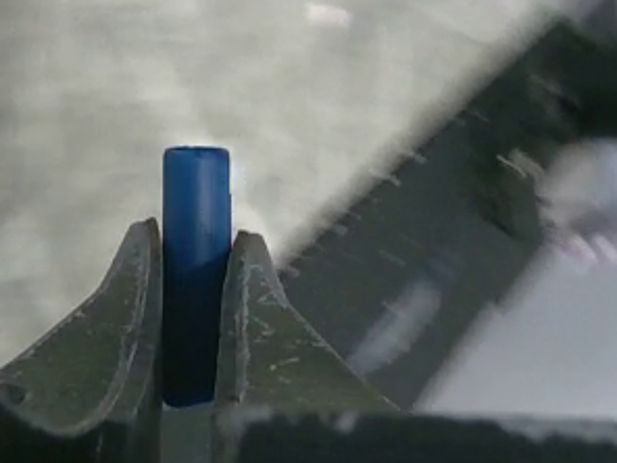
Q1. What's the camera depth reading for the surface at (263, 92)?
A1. 0.295 m.

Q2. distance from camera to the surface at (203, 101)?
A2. 0.273 m.

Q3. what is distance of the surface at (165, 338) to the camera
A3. 0.093 m.

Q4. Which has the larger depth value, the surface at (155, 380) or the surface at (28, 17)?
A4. The surface at (28, 17).

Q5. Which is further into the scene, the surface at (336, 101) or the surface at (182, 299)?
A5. The surface at (336, 101).

